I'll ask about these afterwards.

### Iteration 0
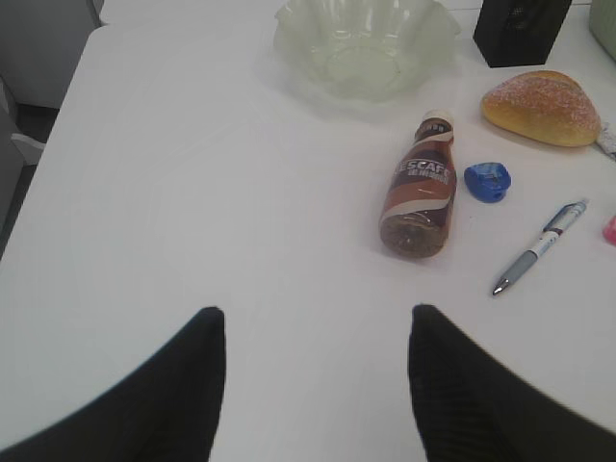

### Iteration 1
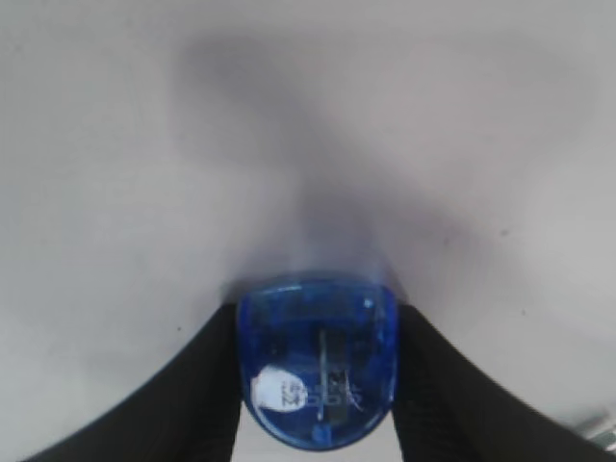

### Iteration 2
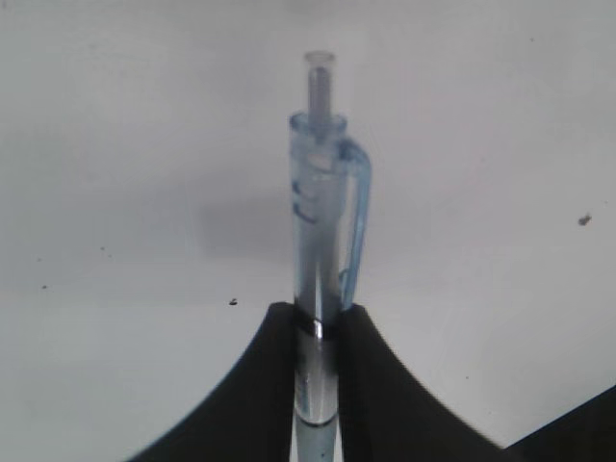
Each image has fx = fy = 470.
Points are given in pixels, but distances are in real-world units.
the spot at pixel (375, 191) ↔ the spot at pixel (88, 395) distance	0.14 meters.
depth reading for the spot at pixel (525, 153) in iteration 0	0.50 meters.
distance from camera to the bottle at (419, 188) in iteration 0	0.39 meters.
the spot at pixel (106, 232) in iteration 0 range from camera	0.44 meters.
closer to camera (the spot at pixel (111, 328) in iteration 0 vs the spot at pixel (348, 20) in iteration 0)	The spot at pixel (111, 328) in iteration 0.
